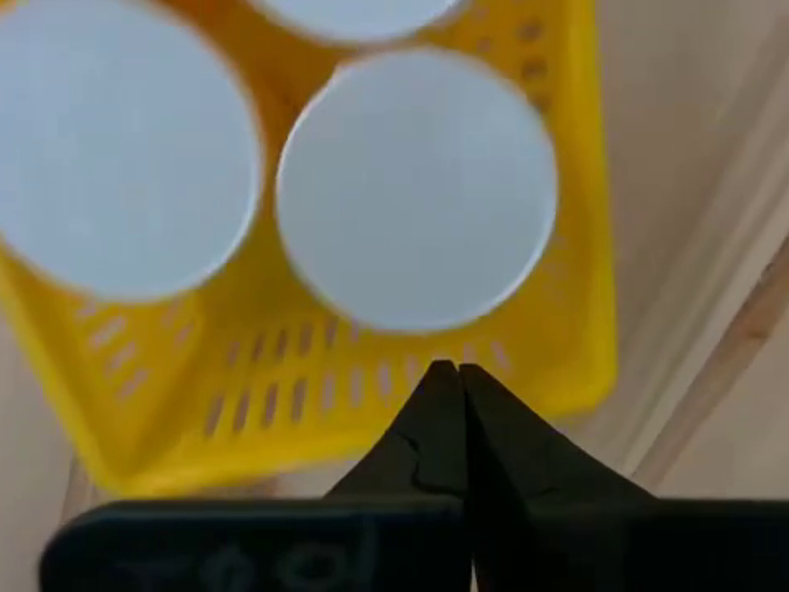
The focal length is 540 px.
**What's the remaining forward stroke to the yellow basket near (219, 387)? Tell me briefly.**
Approximately 0.028 m.

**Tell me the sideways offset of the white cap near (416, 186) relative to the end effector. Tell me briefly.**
0.010 m left, more or less.

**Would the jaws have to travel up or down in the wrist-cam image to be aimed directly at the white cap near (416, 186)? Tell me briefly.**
In the picture, up.

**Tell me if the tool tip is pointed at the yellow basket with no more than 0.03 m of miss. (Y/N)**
N

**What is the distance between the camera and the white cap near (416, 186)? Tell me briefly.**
0.083 m from the camera.

